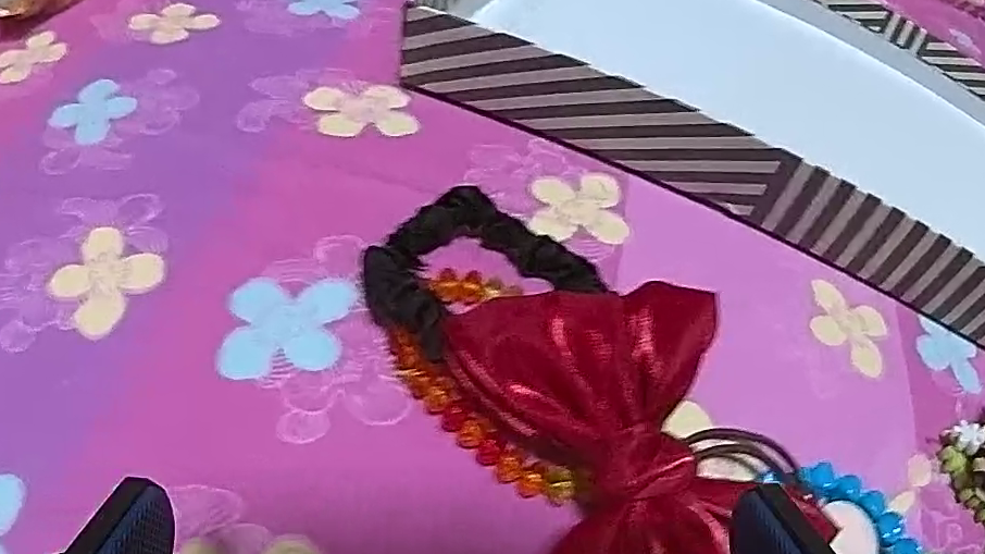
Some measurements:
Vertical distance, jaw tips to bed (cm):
3
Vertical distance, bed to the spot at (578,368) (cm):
3
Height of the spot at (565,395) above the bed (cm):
2
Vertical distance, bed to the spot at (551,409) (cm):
2
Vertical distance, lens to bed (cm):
16
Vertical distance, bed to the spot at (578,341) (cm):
3
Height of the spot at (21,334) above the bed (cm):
0
